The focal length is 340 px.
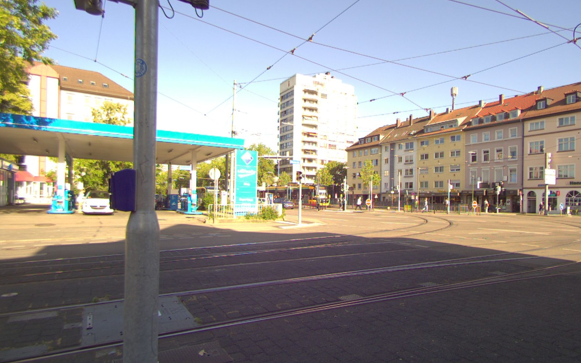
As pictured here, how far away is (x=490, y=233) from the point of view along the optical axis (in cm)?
1347

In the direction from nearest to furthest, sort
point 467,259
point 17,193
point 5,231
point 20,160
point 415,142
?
1. point 467,259
2. point 5,231
3. point 17,193
4. point 20,160
5. point 415,142

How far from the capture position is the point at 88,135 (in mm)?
21378

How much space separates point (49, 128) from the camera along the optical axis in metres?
18.9

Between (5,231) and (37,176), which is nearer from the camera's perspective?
(5,231)

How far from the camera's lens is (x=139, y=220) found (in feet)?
55.7

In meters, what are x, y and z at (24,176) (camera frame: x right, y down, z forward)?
(-34.48, -0.65, 44.91)

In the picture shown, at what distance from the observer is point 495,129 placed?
58.7 meters

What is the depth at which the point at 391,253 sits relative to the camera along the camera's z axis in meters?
8.09

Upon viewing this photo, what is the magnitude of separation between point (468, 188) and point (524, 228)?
49954 mm

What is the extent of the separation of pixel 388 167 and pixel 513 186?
28.0m

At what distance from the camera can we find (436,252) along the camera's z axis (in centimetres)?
839

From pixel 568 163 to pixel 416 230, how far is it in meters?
49.6

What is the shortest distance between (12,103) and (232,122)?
40.2 metres

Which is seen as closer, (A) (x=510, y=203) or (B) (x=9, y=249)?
(B) (x=9, y=249)

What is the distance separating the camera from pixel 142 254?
7.83 metres

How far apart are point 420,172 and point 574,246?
64.3 m

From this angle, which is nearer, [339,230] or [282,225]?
[339,230]

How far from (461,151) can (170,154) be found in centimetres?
5354

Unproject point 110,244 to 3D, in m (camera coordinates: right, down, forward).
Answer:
(-4.95, 1.67, 9.43)

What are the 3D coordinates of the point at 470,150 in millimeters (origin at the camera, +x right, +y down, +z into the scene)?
(27423, -4558, 52486)

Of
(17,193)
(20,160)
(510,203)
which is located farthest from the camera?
(510,203)

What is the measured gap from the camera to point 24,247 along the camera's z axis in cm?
876
